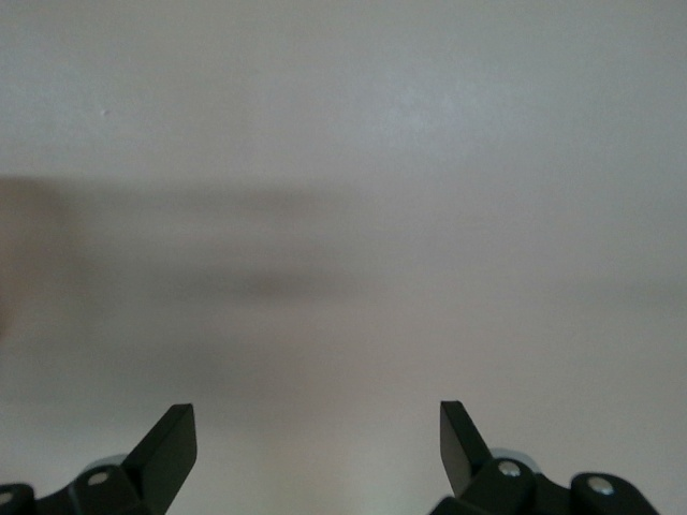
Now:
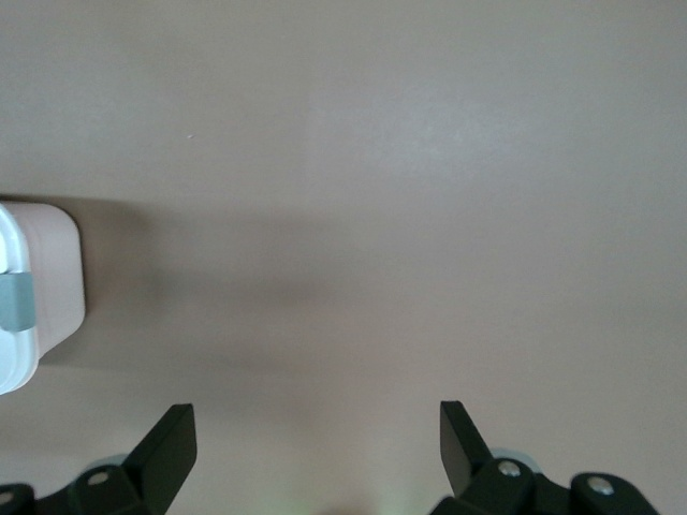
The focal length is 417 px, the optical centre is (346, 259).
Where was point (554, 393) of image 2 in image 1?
[565, 409]
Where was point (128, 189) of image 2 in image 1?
[30, 180]
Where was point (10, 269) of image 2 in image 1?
out of view
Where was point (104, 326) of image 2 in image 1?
[20, 350]
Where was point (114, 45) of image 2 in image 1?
out of view
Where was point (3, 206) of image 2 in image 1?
out of view
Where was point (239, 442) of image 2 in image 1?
[196, 476]
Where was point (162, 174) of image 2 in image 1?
[73, 160]
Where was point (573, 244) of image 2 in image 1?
[591, 233]
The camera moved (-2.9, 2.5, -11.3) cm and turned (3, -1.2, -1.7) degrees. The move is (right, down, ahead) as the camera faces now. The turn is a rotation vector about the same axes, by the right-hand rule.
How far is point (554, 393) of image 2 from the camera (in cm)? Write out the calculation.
In image 1: (565, 409)
Lens distortion: small
Without the rotation = (565, 409) rotated by (-3, 1.2, 1.7) degrees = (576, 443)
Disparity in y = 443 − 393 = 50 px
Pixels from centre = 443 − 259 = 184 px
Depth = (focal length × move down − pixels from centre × move ahead) ÷ disparity = (417 × 2.5 − 184 × (-11.3)) ÷ 50 = (1042.5 − (-2079.2)) ÷ 50 = 3121.7 ÷ 50 = 62.4 cm
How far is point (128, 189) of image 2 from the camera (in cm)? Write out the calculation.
In image 1: (30, 180)
Lens distortion: small
Without the rotation = (30, 180) rotated by (-3, 1.2, 1.7) degrees = (48, 194)
Disparity in x = 48 − 128 = -80 px
Pixels from centre = 48 − 346 = -298 px
Depth = (focal length × move right − pixels from centre × move ahead) ÷ disparity = (417 × (-2.9) − (-298) × (-11.3)) ÷ (-80) = (-1209.3 − 3367.4) ÷ (-80) = -4576.7 ÷ (-80) = 57.2 cm
